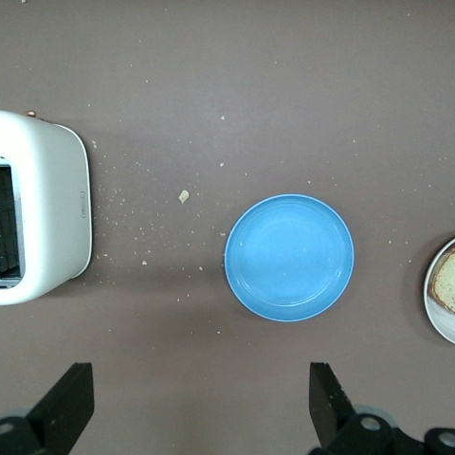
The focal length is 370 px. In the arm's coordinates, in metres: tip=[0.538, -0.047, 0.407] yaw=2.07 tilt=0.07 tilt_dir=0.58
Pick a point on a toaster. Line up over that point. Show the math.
Toaster: at (26, 161)
Where the gripper would land: (217, 229)
Error right in the image ≈ -0.205 m
Error up in the image ≈ 0.104 m
Image right, in the arm's axes = (cos(yaw), sin(yaw)) = (cos(2.07), sin(2.07)) = (-0.479, 0.878)
Image up, in the arm's axes = (-sin(yaw), cos(yaw)) = (-0.878, -0.479)
Move = error right × image right + error up × image up = -0.205 × (-0.479, 0.878) + 0.104 × (-0.878, -0.479) = (0.007, -0.230) m
Goal = tip + move = (0.538, -0.047) + (0.007, -0.230) = (0.545, -0.277) m
Length of the move = √(0.007² + (-0.230)²) = 0.230 m
Lined up before the move (within 0.02 m)? 0.230 ≥ 0.02, so no
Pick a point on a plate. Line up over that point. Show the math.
Plate: at (289, 251)
Where the gripper would land: (217, 229)
Error right in the image ≈ 0.112 m
Error up in the image ≈ -0.037 m
Image right, in the arm's axes = (cos(yaw), sin(yaw)) = (cos(2.07), sin(2.07)) = (-0.479, 0.878)
Image up, in the arm's axes = (-sin(yaw), cos(yaw)) = (-0.878, -0.479)
Move = error right × image right + error up × image up = 0.112 × (-0.479, 0.878) + (-0.037) × (-0.878, -0.479) = (-0.021, 0.116) m
Goal = tip + move = (0.538, -0.047) + (-0.021, 0.116) = (0.517, 0.069) m
Length of the move = √((-0.021)² + 0.116²) = 0.118 m
Lined up before the move (within 0.02 m)? 0.118 ≥ 0.02, so no
